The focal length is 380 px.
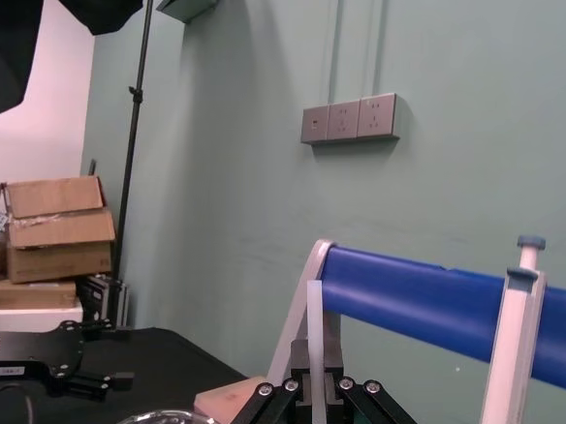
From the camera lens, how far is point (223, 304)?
3.996ft

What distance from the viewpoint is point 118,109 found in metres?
2.107

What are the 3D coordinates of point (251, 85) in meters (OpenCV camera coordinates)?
(-0.098, -0.395, 1.197)

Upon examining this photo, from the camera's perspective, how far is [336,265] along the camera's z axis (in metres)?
0.404

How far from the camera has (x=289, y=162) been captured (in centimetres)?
104.5

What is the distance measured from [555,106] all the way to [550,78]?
0.156 feet

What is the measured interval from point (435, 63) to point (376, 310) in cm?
59.6

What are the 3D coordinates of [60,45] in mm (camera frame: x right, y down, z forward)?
(-1377, -1036, 2384)

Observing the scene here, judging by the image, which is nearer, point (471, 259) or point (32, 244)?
point (471, 259)

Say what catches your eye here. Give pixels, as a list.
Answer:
- stirring rod [316, 348]

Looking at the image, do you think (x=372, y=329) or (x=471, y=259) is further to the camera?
(x=372, y=329)

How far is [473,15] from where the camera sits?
705 millimetres

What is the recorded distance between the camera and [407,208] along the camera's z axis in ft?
2.541

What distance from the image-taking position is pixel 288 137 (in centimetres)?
105.6

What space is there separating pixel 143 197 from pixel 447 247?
1.392 metres

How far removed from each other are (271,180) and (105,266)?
44.97 inches

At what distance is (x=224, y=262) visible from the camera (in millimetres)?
1231

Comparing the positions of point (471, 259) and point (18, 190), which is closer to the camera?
point (471, 259)
